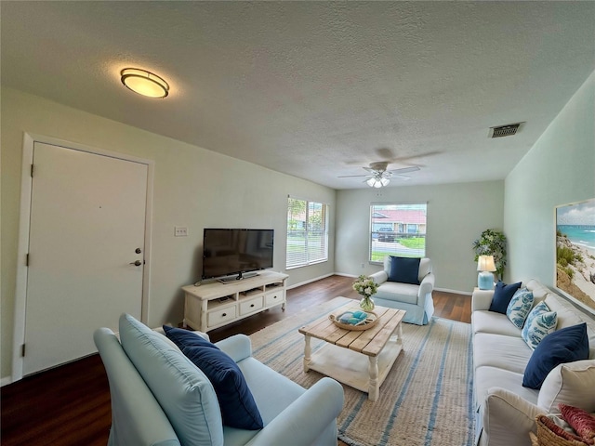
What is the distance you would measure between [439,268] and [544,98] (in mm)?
4251

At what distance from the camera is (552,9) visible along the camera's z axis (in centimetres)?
115

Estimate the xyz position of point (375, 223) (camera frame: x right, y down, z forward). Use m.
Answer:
(2.04, 0.01, 6.32)

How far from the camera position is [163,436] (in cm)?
75

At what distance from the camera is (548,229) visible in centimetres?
240

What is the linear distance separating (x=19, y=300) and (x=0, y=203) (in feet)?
2.74

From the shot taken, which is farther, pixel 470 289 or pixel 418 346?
pixel 470 289

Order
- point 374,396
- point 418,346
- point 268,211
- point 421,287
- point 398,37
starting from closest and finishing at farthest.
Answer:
1. point 398,37
2. point 374,396
3. point 418,346
4. point 421,287
5. point 268,211

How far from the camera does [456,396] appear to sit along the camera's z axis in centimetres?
200

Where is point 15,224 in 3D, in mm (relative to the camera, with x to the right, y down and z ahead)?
(-2425, 12, 2072)

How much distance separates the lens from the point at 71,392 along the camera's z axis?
1990mm

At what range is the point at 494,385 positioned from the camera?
154cm

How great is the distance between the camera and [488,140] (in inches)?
111

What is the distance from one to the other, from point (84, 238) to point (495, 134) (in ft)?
14.6

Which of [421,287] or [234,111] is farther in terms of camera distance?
[421,287]

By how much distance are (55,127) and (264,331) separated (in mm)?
3078

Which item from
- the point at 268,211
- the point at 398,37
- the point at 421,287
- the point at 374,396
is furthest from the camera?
the point at 268,211

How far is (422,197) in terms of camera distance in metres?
5.68

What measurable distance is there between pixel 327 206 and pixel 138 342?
574cm

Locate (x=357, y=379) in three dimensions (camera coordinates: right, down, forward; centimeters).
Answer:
(53, 138, 213)

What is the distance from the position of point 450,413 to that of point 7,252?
3.79 m

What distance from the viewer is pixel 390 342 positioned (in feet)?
9.12

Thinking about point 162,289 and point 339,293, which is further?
point 339,293
